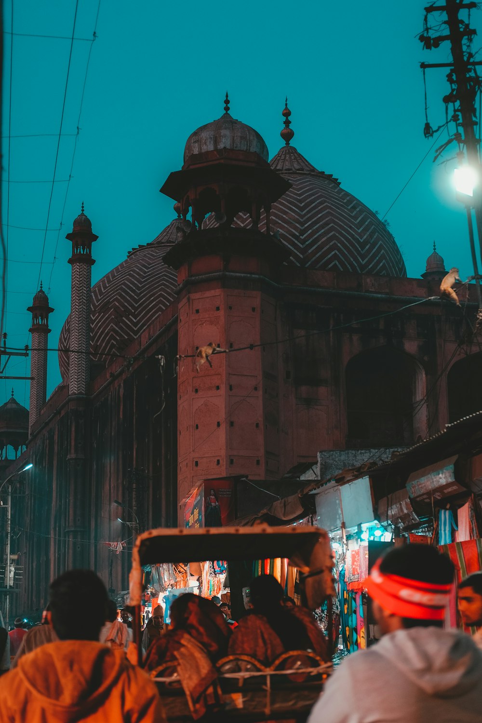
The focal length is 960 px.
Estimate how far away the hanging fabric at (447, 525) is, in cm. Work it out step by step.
Opposite edges: (448, 509), (447, 544)
Physical size ≈ 34.2 cm
Apparent size = √((448 - 447)² + (544 - 509)²) = 35 px
Depth = focal length × physical size / apparent size = 960 × 34.2 / 35 = 938.1 cm
